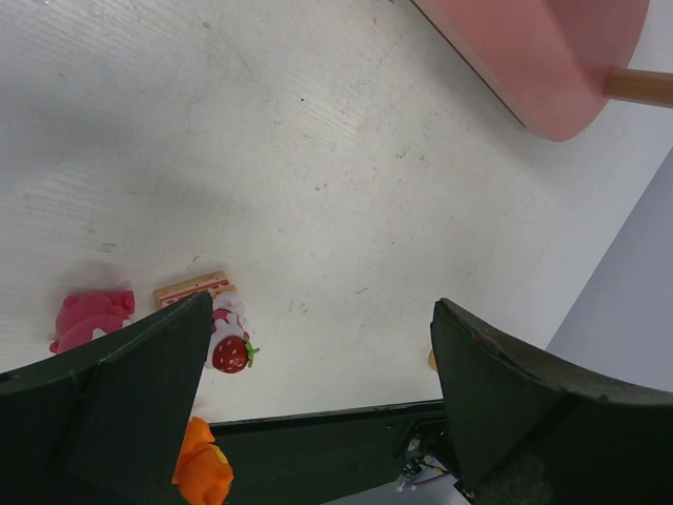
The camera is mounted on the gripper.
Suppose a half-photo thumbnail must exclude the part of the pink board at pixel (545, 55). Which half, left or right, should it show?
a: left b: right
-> a
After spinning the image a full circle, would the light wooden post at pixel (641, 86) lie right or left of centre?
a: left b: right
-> b
